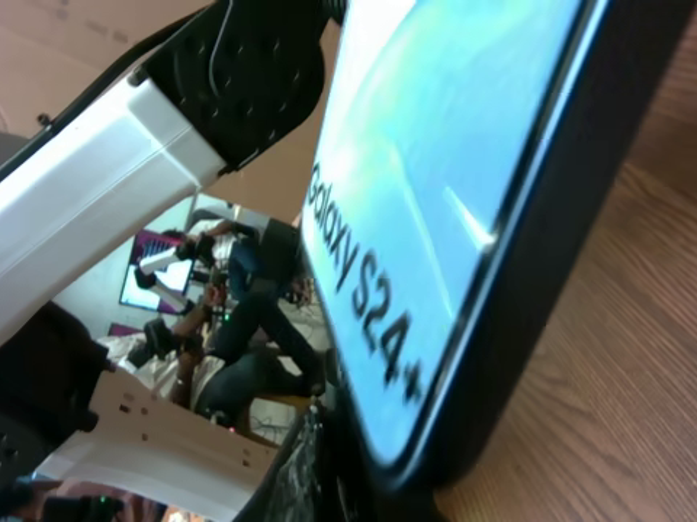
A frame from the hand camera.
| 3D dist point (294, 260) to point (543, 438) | 353 centimeters |
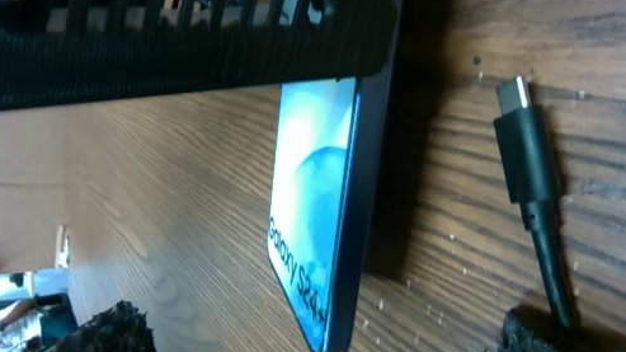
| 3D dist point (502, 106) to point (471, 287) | 5 centimeters |
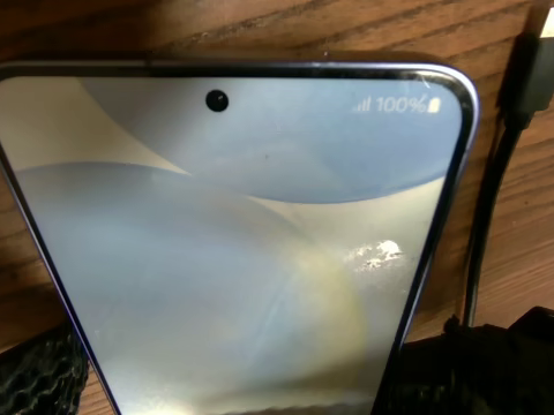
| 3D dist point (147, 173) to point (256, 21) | 4 centimeters |
